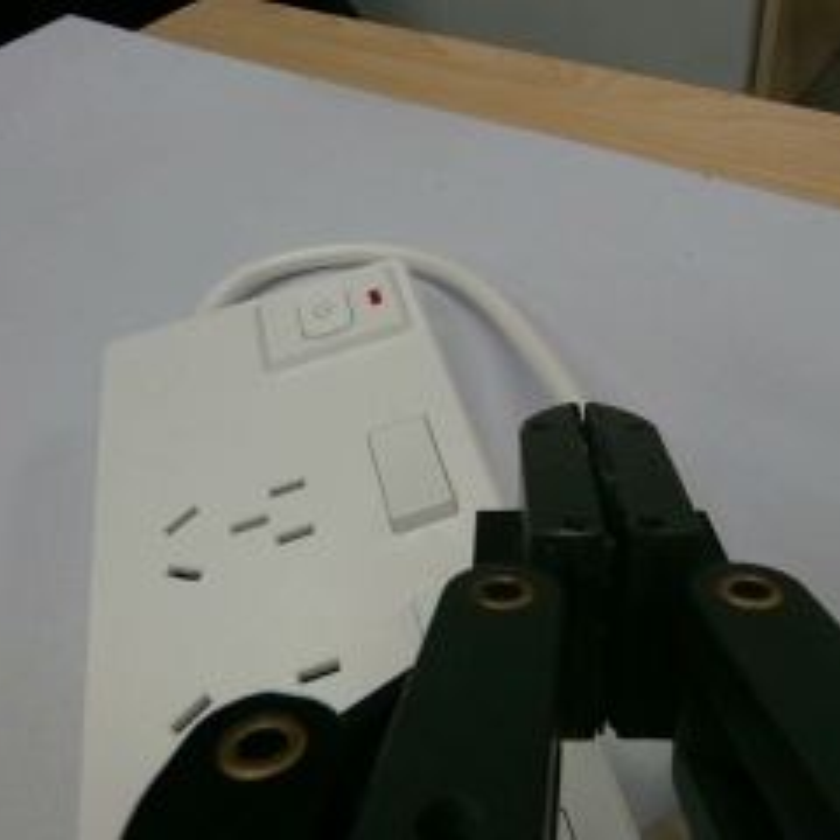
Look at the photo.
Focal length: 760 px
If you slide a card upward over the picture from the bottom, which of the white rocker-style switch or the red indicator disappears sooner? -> the white rocker-style switch
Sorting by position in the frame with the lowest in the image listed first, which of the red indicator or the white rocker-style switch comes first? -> the white rocker-style switch
